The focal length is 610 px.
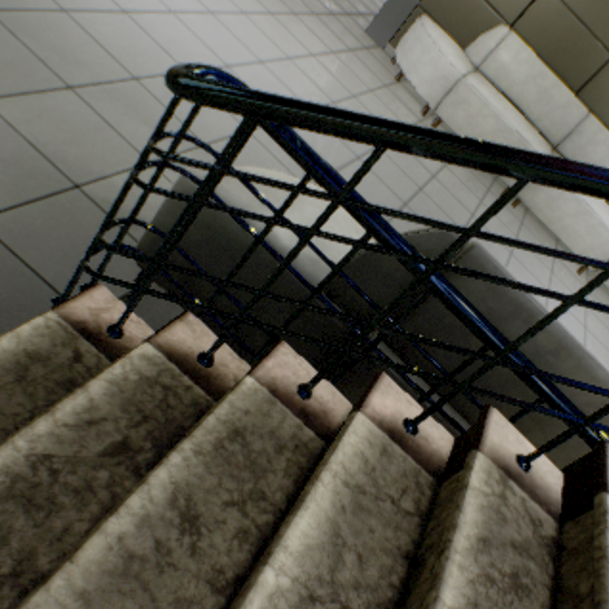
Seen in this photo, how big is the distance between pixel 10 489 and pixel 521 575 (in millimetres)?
1166

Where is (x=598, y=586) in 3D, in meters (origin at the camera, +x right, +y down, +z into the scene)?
(0.63, 0.61, 1.22)

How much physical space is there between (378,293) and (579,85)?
5.80 meters

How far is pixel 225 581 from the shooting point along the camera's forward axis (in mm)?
1317

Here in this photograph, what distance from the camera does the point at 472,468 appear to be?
1.50m

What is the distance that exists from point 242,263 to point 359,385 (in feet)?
1.99

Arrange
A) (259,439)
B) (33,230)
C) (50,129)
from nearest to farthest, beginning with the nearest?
(259,439)
(33,230)
(50,129)

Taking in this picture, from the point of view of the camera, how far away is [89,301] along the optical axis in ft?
6.88

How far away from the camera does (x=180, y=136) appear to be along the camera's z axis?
6.39ft

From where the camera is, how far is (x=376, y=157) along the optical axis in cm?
148

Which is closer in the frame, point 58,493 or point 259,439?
point 58,493

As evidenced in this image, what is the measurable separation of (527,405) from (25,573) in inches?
48.6

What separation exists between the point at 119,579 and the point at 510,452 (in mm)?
1049

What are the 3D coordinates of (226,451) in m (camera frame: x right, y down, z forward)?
(-0.19, 0.38, 1.55)

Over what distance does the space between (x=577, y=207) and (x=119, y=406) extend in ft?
18.9

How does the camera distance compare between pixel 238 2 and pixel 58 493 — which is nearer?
pixel 58 493

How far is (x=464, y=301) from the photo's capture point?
184cm

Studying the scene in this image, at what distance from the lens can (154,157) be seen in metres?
3.17

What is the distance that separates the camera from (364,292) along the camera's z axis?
2044 mm

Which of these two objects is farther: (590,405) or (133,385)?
(590,405)

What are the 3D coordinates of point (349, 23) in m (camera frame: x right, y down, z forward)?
(0.54, -3.09, 7.10)

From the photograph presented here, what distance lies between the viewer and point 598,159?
6546mm

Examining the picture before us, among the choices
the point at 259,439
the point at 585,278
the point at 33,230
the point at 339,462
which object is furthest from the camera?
the point at 585,278
